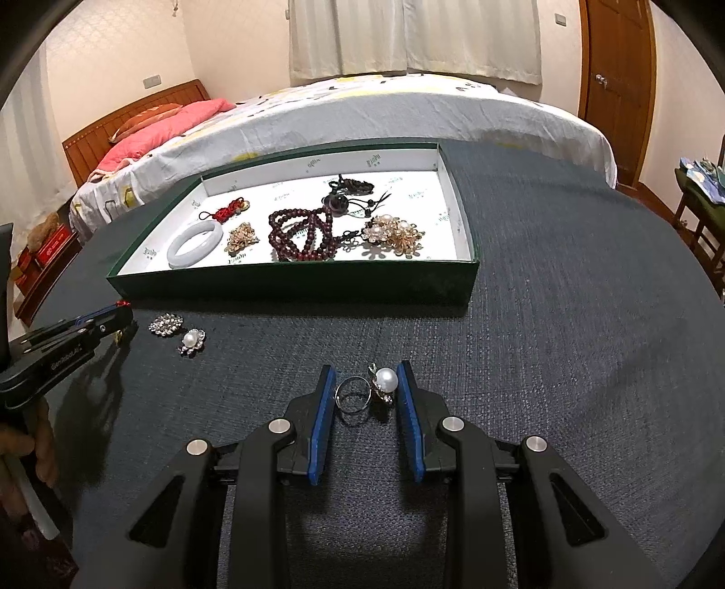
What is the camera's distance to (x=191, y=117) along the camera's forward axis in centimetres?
101.6

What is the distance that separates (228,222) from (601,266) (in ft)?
1.21

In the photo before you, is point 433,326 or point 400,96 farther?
point 400,96

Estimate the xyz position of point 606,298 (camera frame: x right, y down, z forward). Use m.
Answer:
(0.177, -0.004, 0.149)

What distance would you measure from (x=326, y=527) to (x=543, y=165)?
0.50 metres

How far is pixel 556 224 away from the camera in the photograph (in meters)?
0.21

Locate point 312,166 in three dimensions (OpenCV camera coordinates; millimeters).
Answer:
(-66, -167, 304)

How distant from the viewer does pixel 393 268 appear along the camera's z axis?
0.14 metres

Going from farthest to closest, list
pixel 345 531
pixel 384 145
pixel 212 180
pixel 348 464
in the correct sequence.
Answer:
pixel 212 180 > pixel 384 145 > pixel 348 464 > pixel 345 531

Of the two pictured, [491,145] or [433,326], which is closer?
[433,326]

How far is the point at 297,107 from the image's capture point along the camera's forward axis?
468mm

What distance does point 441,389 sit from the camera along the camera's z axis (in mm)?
130

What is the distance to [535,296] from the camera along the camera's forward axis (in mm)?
160

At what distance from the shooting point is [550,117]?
0.36 meters

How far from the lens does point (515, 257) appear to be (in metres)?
0.19

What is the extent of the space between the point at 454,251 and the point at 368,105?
1.422ft

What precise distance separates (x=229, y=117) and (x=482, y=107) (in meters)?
0.95
